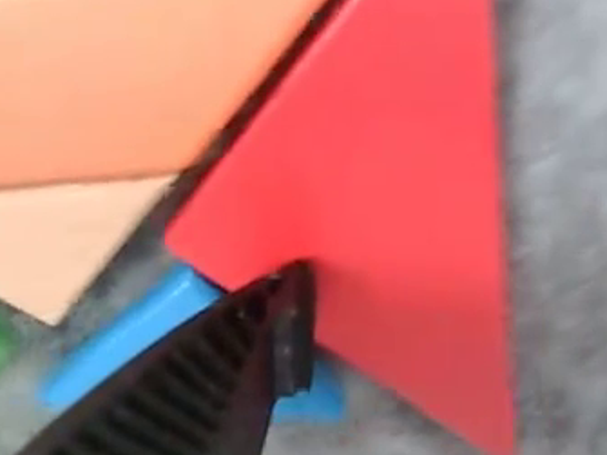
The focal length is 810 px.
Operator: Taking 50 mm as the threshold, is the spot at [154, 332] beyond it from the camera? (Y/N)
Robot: Y
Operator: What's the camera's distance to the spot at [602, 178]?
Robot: 118 mm
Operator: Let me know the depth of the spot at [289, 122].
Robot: 106 mm
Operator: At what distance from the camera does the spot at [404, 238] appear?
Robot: 114 mm
